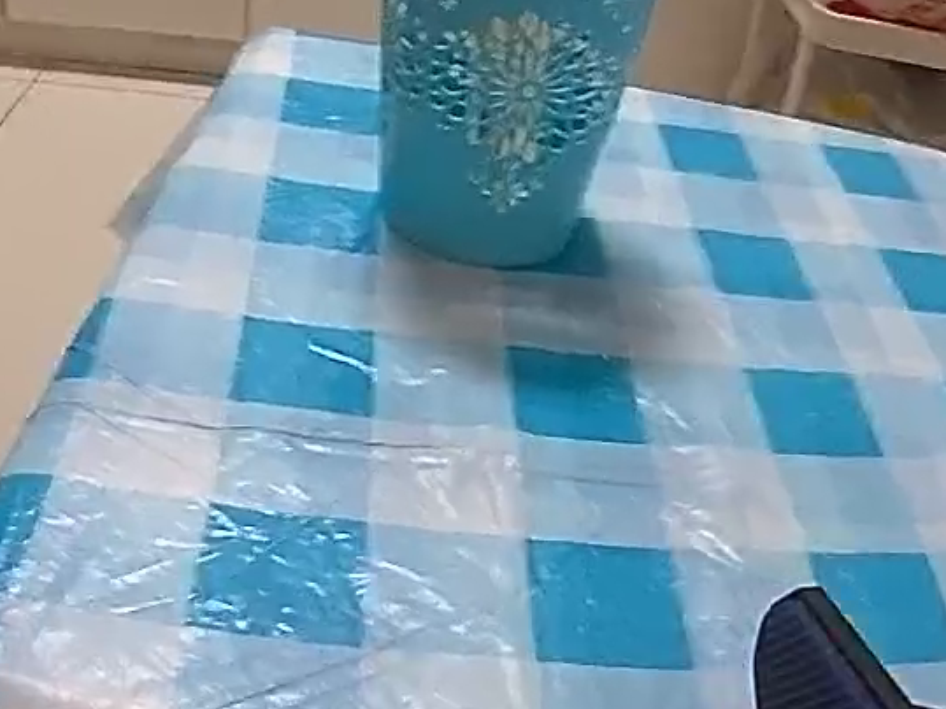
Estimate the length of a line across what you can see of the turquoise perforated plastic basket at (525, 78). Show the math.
Physical size ≈ 10.7 cm
Edge pixels: (383, 61), (622, 89)
Size in the image = √((622 - 383)² + (89 - 61)²) = 241 px
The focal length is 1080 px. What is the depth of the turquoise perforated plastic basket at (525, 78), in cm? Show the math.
Depth = focal length · physical size / size in the image = 1080 · 10.7 / 241 = 48.0 cm
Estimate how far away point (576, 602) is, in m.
0.355
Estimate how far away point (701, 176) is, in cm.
60.0
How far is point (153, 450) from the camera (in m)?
0.396
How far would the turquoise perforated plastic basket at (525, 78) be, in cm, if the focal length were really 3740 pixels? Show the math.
Depth = focal length · physical size / size in the image = 3740 · 10.7 / 241 = 166.0 cm
